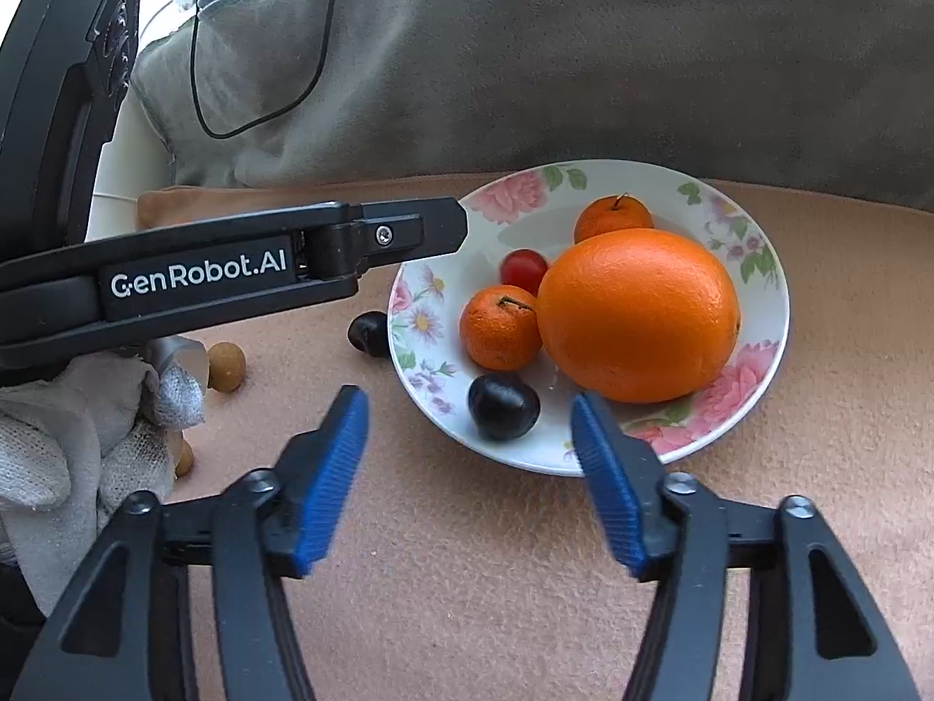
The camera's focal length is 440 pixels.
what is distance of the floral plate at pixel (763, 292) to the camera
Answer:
Around 152 mm
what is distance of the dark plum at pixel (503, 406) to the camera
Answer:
Around 141 mm
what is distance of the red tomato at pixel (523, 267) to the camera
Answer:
Around 202 mm
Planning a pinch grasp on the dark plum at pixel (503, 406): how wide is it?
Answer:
Around 25 mm
